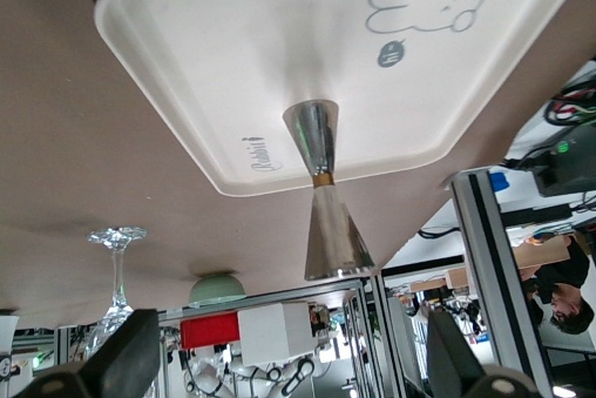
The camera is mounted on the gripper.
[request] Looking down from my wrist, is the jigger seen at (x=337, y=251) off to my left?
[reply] no
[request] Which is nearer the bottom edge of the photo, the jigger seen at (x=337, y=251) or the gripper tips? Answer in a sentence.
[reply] The gripper tips are closer to the bottom edge than the jigger seen at (x=337, y=251).
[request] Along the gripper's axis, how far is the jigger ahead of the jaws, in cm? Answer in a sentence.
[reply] The along-axis distance from the fingertips to the jigger works out to 11.5 cm.
